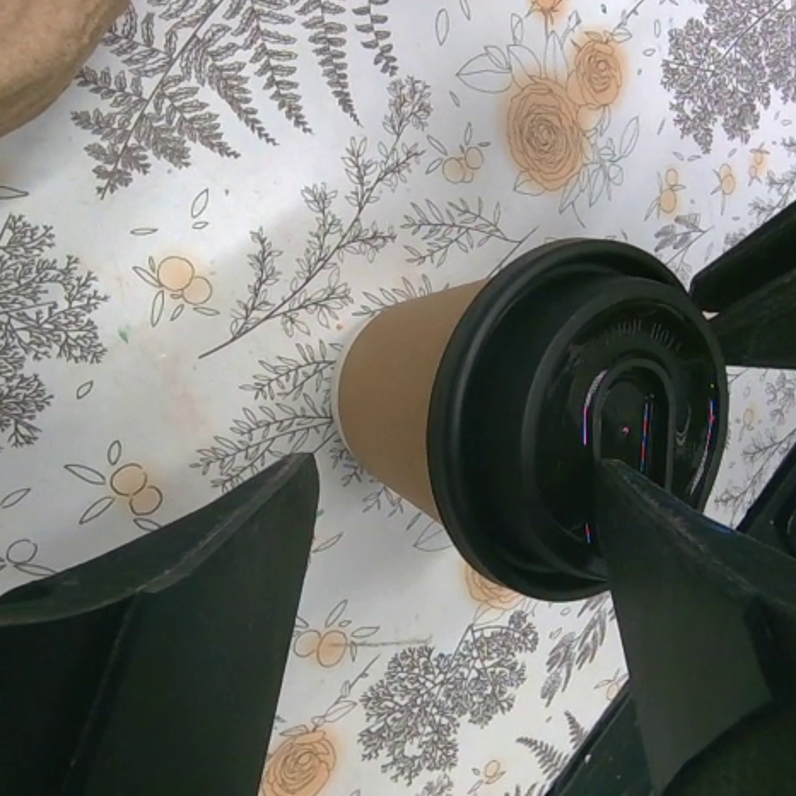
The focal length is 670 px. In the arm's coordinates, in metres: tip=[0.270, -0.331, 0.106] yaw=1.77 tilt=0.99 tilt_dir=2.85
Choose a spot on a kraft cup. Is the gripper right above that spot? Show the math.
Kraft cup: pixel (463, 385)
Going straight down, the gripper lands at: (453, 473)
Error right in the image: about -0.001 m
Error up in the image: about 0.020 m
Image right, in the arm's axes = (cos(yaw), sin(yaw)) = (cos(1.77), sin(1.77)) = (-0.198, 0.980)
Image up, in the arm's axes = (-sin(yaw), cos(yaw)) = (-0.980, -0.198)
Move = error right * image right + error up * image up = -0.001 * (-0.198, 0.980) + 0.020 * (-0.980, -0.198) = (-0.019, -0.005) m
Goal = tip + move = (0.270, -0.331) + (-0.019, -0.005) = (0.251, -0.336) m
Length of the move = sqrt((-0.019)^2 + (-0.005)^2) = 0.01965 m
Lined up (within 0.02 m)? 0.01965 < 0.02, so yes
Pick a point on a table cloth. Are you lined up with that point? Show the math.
Table cloth: pixel (280, 156)
Going straight down, the gripper lands at: (453, 473)
Error right in the image: about -0.008 m
Error up in the image: about 0.087 m
Image right, in the arm's axes = (cos(yaw), sin(yaw)) = (cos(1.77), sin(1.77)) = (-0.198, 0.980)
Image up, in the arm's axes = (-sin(yaw), cos(yaw)) = (-0.980, -0.198)
Move = error right * image right + error up * image up = -0.008 * (-0.198, 0.980) + 0.087 * (-0.980, -0.198) = (-0.084, -0.025) m
Goal = tip + move = (0.270, -0.331) + (-0.084, -0.025) = (0.186, -0.356) m
Length of the move = sqrt((-0.084)^2 + (-0.025)^2) = 0.088 m
Lined up (within 0.02 m)? 0.088 >= 0.02, so no
